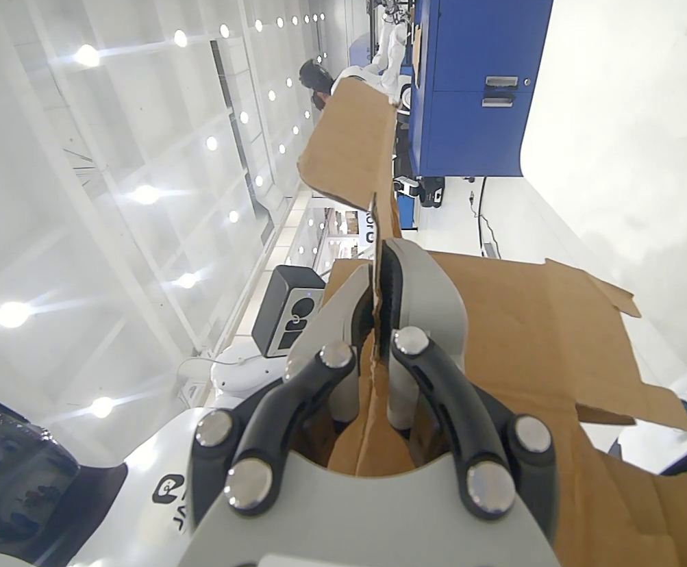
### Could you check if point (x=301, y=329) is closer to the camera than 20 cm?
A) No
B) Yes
A)

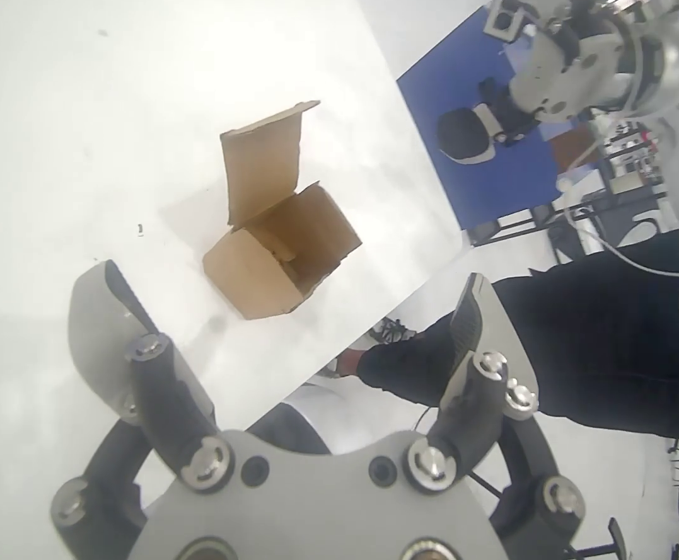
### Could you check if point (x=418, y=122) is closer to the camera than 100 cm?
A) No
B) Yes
B)

